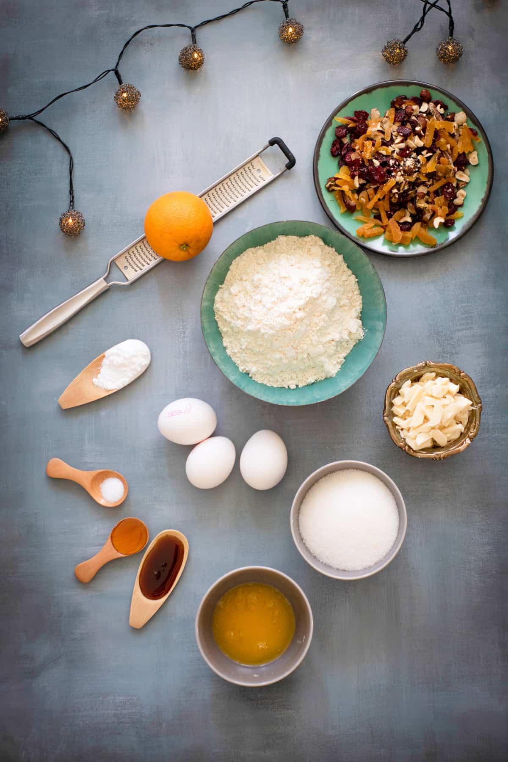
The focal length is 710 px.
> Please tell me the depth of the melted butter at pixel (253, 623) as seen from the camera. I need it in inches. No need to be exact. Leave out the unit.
27
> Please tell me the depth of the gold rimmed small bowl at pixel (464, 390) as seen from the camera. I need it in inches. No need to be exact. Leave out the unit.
27
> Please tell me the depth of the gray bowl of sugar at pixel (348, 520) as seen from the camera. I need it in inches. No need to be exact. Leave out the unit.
26
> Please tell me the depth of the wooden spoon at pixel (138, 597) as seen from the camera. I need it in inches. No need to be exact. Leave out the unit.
28
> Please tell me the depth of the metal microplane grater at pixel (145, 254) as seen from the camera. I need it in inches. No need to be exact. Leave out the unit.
29
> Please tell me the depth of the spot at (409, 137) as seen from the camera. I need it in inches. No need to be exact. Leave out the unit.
27
